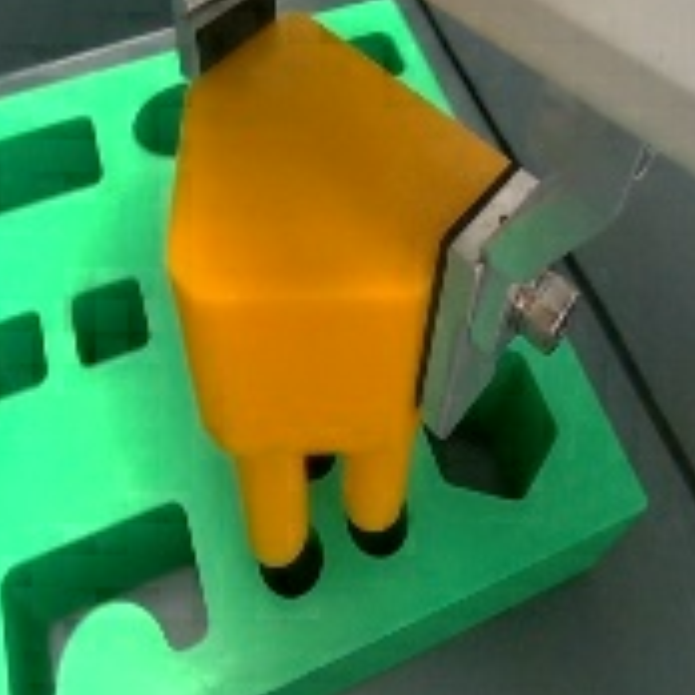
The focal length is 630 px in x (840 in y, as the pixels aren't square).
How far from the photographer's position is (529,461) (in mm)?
256

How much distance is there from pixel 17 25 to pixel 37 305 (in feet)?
0.592

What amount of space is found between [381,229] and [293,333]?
2.3 centimetres

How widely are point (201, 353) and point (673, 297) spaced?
24.8 cm

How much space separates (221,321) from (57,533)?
0.119 meters

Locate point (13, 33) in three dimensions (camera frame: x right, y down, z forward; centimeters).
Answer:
(-19.1, -13.5, 35.0)

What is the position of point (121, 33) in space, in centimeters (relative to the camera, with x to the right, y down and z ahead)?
(-13.7, -14.2, 37.6)

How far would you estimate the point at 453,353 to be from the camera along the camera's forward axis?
126 mm

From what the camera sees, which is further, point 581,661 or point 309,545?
point 581,661

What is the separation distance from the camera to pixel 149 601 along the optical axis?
0.239 meters

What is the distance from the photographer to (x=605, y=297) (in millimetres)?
316

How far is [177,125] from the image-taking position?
1.008 ft

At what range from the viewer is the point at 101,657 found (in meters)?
0.185

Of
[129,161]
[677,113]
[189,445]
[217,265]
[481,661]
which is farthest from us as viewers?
[129,161]

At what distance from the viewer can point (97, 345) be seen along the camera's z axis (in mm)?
260

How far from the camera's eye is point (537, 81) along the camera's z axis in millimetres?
355

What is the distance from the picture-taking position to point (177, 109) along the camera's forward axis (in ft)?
0.994

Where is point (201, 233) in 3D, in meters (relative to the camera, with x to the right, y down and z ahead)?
(-0.028, -0.016, 0.120)

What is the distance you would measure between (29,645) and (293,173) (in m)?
0.164

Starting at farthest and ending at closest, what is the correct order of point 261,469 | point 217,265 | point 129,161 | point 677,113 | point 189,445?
point 129,161, point 189,445, point 261,469, point 217,265, point 677,113

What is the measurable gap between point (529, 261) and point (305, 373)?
47 mm

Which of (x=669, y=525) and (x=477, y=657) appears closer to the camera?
(x=477, y=657)

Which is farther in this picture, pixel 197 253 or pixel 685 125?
pixel 197 253
